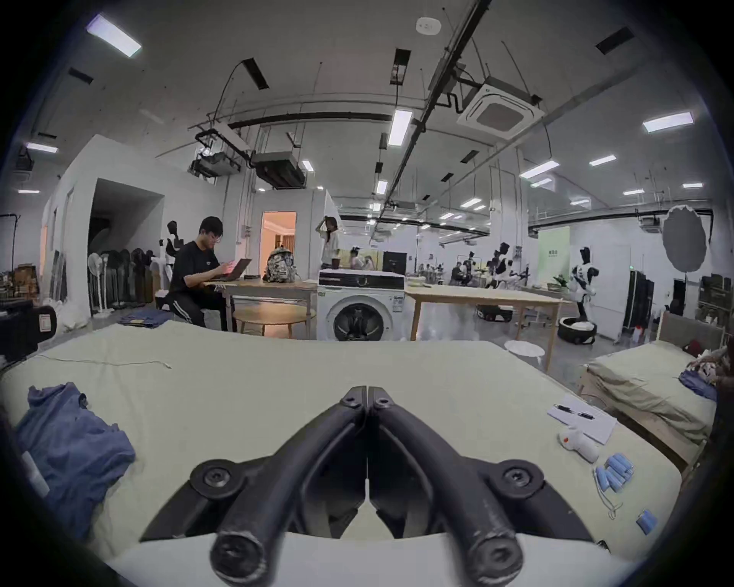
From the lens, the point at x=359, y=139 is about 20.5 ft away.
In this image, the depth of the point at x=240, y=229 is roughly 17.9 ft.
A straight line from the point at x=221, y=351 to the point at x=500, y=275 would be 14.6 ft long.
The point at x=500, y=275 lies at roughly 12.3 ft from the camera.
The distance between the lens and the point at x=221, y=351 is 2.3 ft.
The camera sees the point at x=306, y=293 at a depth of 5.3 ft.
